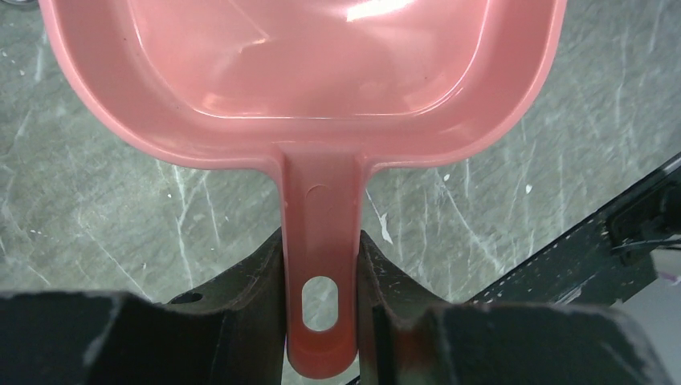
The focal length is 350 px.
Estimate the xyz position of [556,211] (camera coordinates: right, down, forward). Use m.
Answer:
(0.254, 0.019, 0.402)

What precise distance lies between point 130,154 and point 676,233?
0.609 m

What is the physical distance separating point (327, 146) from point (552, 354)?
88 mm

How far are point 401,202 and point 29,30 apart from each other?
335mm

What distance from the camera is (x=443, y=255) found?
14.41 inches

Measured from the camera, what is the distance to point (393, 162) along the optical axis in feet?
0.354

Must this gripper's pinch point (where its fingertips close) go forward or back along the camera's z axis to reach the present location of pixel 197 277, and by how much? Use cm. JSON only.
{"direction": "forward", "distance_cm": 15.2}

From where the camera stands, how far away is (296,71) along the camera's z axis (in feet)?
0.420

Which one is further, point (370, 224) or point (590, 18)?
point (590, 18)

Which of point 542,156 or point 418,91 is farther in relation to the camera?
point 542,156

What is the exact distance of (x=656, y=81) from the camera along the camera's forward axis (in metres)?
0.430

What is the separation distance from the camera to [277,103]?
0.423 feet

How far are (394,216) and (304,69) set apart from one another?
240 millimetres

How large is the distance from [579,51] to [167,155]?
0.466 metres

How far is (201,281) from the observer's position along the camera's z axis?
30.3 cm

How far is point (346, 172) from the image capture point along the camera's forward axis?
11.0 cm

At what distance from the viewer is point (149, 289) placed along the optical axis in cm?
29.2

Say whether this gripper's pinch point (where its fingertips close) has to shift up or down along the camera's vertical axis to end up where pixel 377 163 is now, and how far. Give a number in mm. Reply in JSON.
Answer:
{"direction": "up", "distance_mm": 27}

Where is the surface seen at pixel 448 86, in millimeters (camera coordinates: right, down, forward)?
(40, -40, 128)

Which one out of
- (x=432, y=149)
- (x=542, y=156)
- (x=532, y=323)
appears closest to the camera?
(x=532, y=323)

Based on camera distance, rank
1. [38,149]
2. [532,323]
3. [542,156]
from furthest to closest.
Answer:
1. [542,156]
2. [38,149]
3. [532,323]

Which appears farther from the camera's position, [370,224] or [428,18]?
[370,224]

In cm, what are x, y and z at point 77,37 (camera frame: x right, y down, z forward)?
(-7.1, -4.3, 9.3)

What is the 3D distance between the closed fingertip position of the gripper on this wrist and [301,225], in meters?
0.037

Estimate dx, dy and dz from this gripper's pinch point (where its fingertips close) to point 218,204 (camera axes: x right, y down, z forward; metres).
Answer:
(-0.100, -0.009, 0.153)

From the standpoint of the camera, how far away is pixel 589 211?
0.415 metres
